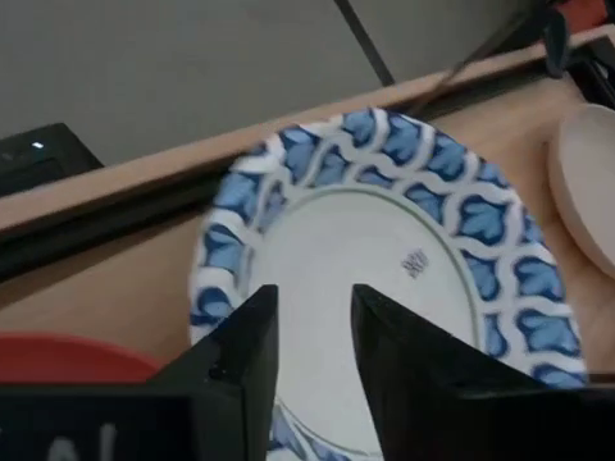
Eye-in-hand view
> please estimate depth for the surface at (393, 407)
3.0 inches
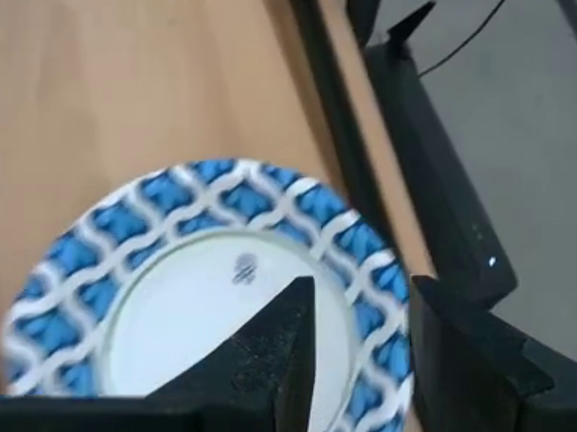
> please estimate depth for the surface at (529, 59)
54.5 inches
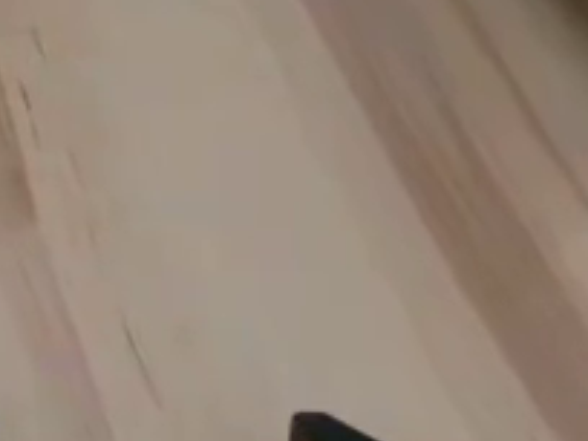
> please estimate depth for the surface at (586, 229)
12.3 inches
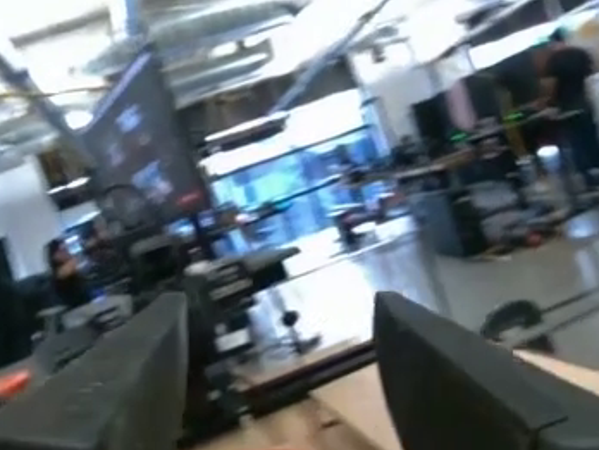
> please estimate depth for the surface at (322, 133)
211.7 inches
